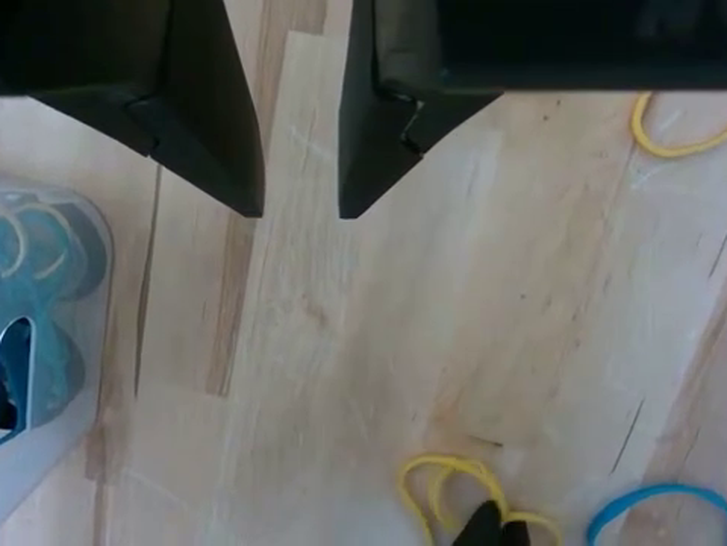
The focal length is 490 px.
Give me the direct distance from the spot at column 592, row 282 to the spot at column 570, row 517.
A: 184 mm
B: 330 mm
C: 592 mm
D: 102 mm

D

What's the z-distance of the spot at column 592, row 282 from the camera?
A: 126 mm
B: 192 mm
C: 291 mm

B

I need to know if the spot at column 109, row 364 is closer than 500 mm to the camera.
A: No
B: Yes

B

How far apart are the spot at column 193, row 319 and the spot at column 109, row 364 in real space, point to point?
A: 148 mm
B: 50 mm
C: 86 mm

B

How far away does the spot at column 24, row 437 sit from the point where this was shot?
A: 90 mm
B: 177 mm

B

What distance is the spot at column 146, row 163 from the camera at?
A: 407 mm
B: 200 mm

B

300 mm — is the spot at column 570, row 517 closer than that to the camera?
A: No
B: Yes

B

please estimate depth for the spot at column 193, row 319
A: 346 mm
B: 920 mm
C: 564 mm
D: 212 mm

D

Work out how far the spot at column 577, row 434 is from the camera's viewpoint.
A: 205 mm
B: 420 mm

A

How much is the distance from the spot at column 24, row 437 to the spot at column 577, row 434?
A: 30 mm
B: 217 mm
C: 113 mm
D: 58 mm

B

